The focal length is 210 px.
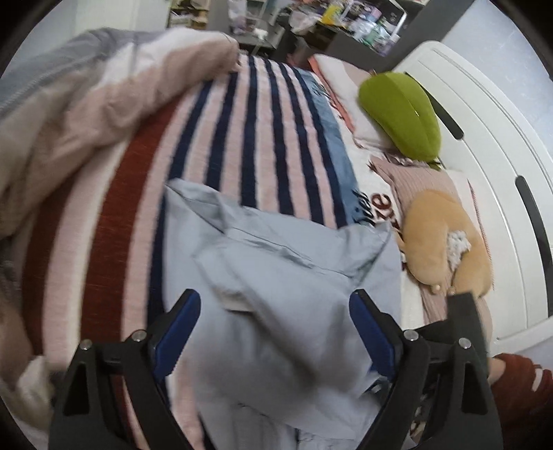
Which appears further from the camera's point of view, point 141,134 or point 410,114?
point 410,114

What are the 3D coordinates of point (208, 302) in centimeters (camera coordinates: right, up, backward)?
(-7.1, -7.3, -21.2)

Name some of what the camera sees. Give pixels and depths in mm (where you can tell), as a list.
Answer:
- striped bedspread (241, 138): 440 mm
- green pillow (401, 110): 503 mm
- white headboard (484, 138)
- large light blue garment (276, 270)
- tan plush toy (446, 242): 402 mm

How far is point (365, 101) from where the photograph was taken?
580mm

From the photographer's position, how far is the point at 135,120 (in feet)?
1.049

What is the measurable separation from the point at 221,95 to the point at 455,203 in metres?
0.721

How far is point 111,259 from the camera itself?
241mm

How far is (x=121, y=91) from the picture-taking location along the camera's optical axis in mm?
249

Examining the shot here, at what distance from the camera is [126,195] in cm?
28.9

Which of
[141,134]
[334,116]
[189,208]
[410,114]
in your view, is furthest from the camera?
[334,116]

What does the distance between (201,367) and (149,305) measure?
11.4cm

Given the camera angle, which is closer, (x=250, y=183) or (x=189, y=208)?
(x=189, y=208)

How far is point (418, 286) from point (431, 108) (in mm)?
588

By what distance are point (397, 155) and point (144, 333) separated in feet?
2.574

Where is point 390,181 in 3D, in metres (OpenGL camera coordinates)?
(0.348, 0.156, -0.554)

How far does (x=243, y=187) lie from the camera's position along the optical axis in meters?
0.385

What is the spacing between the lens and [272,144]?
46.3 cm

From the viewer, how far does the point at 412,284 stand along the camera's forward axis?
0.427m
